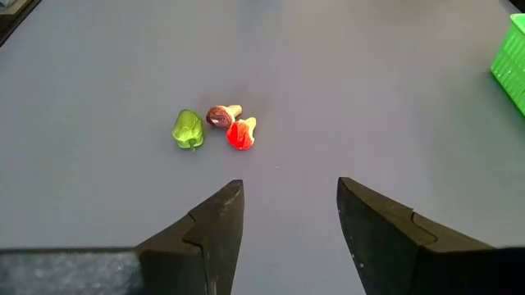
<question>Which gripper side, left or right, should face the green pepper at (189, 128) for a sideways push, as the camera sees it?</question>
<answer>Left.</answer>
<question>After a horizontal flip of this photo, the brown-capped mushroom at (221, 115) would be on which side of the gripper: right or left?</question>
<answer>Right.</answer>
